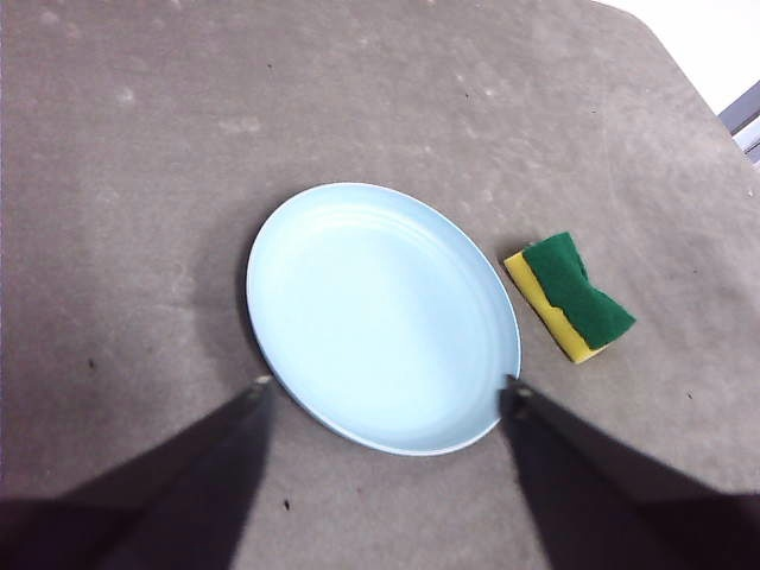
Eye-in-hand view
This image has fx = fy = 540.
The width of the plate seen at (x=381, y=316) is 20 centimeters.
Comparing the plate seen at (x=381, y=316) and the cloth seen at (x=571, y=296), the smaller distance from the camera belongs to the plate.
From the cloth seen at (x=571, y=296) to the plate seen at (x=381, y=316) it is 17 centimeters.
